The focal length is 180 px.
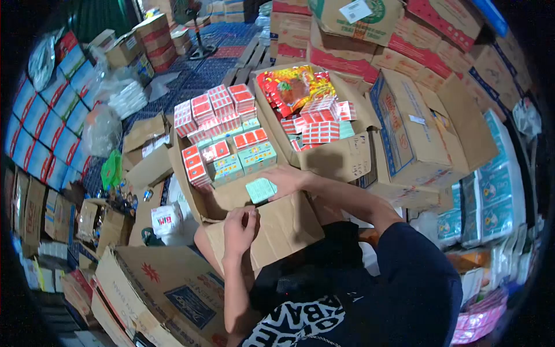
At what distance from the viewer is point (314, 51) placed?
0.722 meters

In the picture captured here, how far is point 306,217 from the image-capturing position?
0.525m

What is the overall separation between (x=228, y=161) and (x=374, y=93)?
794 mm

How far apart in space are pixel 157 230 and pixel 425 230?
1.754 metres

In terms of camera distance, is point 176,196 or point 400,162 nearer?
point 400,162

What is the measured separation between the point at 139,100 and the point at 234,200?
1.519 m

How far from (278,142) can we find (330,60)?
1.651 feet

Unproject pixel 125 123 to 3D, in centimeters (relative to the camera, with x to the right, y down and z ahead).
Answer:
(-154.9, -51.1, 123.5)

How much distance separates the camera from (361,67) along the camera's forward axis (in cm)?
72.3

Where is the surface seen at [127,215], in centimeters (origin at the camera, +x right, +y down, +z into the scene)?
(-97.9, 26.8, 81.7)

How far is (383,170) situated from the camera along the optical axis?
64.3 cm

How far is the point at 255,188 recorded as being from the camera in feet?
1.787

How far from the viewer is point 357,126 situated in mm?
617

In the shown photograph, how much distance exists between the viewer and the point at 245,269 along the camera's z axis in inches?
17.61

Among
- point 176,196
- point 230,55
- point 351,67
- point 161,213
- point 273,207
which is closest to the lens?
point 273,207

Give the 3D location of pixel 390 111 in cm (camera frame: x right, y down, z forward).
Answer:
(47.4, -26.8, 61.5)

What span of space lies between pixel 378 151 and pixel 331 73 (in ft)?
1.367

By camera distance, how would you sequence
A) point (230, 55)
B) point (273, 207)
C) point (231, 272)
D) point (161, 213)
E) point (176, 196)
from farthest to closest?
1. point (230, 55)
2. point (176, 196)
3. point (161, 213)
4. point (273, 207)
5. point (231, 272)

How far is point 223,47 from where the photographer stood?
180.7 centimetres

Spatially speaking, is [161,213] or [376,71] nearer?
[376,71]

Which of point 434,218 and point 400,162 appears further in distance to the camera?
point 434,218

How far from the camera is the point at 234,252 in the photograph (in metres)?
0.390

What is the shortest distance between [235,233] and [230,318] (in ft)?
0.724
